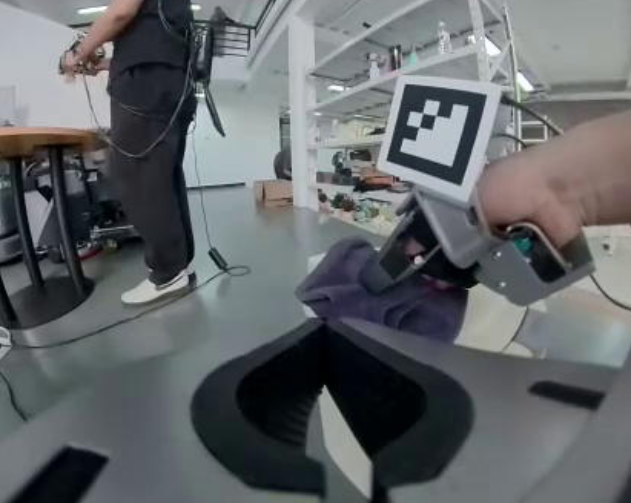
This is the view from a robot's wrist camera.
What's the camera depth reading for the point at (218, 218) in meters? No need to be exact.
2.4

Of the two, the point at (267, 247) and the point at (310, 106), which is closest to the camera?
point at (267, 247)

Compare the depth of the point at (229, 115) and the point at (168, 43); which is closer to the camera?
point at (168, 43)

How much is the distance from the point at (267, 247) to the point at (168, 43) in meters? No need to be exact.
1.3

